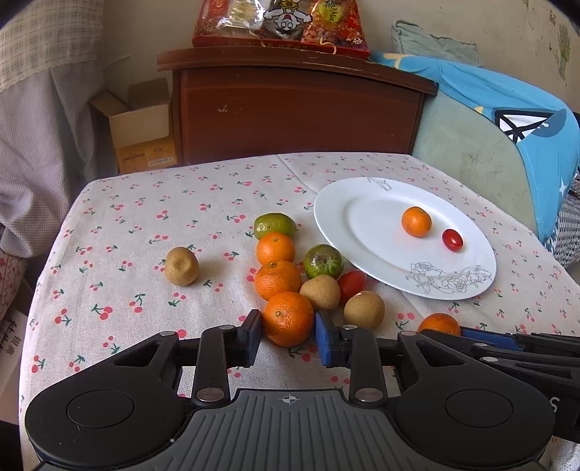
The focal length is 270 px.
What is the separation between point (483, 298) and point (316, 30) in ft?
1.938

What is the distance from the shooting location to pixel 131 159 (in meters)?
0.461

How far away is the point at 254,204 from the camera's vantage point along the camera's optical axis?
284mm

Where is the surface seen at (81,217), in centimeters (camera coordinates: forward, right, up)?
(23.4, -23.2, 3.6)

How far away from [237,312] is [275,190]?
175 millimetres

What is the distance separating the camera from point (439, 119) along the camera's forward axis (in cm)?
42.2

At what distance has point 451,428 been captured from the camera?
42mm

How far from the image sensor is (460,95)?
0.356m

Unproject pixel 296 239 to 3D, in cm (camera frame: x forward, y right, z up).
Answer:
(24.0, 0.5, 1.0)

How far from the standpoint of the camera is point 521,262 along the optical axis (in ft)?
0.826

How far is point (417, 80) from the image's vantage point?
384 millimetres

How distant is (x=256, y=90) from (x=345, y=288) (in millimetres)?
321

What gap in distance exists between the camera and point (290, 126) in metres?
0.399

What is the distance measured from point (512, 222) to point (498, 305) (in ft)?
0.692

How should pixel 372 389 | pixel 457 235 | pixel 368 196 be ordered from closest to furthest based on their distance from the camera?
pixel 372 389, pixel 457 235, pixel 368 196

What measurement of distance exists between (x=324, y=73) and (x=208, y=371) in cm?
42.7

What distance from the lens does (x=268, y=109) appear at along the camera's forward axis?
37.2 cm

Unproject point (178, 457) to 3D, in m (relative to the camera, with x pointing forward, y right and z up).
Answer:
(0.038, -0.022, -0.040)

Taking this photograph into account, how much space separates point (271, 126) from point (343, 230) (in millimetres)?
242

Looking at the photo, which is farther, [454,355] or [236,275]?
[236,275]

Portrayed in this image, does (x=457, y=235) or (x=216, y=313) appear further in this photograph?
(x=457, y=235)

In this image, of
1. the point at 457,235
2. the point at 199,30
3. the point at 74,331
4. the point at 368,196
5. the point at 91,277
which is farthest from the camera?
the point at 199,30

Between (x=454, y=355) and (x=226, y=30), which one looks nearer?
(x=454, y=355)
